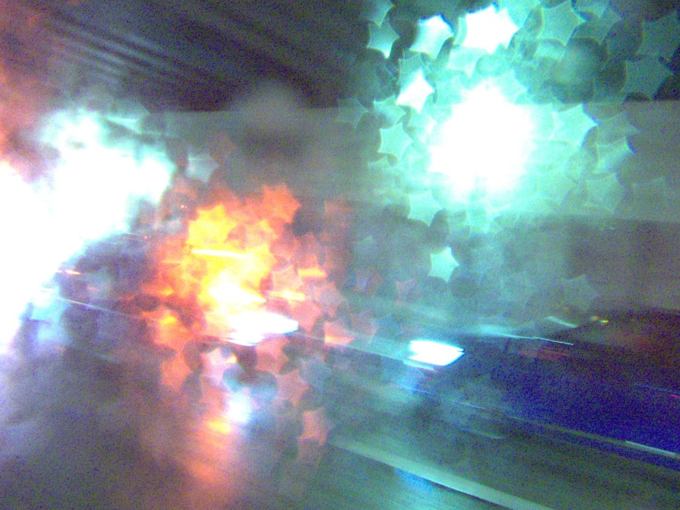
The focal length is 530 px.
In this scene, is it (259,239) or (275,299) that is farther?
(259,239)

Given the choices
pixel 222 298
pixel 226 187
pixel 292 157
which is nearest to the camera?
pixel 222 298

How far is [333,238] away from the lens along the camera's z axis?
12.6 m

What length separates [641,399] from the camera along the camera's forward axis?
460cm

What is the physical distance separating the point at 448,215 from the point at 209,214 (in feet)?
22.2

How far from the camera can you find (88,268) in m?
7.35

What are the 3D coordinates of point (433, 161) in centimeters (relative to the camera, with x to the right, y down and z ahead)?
(198, -192, 1147)

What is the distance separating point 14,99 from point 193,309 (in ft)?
237

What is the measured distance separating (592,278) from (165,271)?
754 cm

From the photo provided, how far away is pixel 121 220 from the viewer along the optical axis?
16276 millimetres

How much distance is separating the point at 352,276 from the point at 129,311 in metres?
6.27

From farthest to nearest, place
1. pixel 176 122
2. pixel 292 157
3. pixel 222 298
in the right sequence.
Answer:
1. pixel 176 122
2. pixel 292 157
3. pixel 222 298

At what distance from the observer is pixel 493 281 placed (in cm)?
1079

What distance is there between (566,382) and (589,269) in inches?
227

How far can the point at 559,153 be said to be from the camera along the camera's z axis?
10275 mm

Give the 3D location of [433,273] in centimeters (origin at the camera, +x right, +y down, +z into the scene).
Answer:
(195, 38, 1137)

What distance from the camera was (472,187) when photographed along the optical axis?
11039 mm

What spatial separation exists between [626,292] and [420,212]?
4.08 metres

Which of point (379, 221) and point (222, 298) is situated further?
point (379, 221)

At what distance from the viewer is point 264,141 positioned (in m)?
13.8

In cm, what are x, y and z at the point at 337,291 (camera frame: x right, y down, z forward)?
(-9, 84, 1250)

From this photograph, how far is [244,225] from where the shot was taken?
1393 cm

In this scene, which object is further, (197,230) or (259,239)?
(197,230)
